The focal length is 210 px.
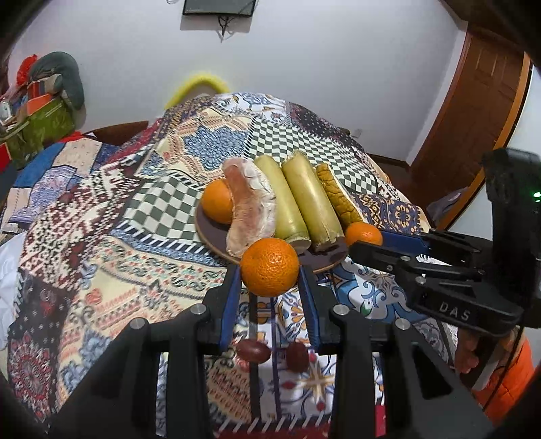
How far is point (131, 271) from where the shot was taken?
0.154m

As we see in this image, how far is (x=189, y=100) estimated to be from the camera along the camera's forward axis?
20.78 inches

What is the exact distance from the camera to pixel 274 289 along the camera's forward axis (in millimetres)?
110

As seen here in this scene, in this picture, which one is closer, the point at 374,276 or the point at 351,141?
the point at 374,276

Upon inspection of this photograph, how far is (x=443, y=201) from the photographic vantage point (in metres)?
1.284

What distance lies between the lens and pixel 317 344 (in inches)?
2.60

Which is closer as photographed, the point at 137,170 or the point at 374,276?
the point at 374,276

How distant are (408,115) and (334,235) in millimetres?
2038

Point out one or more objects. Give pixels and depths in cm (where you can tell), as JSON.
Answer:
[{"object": "wooden door", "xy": [473, 111]}, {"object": "patterned tablecloth", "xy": [101, 236]}, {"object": "dark plate", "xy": [210, 233], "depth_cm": 20.7}]

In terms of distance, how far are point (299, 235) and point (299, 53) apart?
4.400 ft

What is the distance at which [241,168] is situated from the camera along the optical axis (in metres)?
0.194

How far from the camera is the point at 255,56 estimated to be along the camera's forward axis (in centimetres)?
97.9

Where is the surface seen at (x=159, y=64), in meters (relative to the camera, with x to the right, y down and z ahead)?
(-0.665, -0.914, 0.851)

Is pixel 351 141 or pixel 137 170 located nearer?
pixel 137 170

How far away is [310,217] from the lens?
0.206 meters

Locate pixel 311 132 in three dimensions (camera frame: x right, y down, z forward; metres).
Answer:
(0.100, -0.213, 0.479)

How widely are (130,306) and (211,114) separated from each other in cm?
39.1

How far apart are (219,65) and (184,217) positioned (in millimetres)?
1201
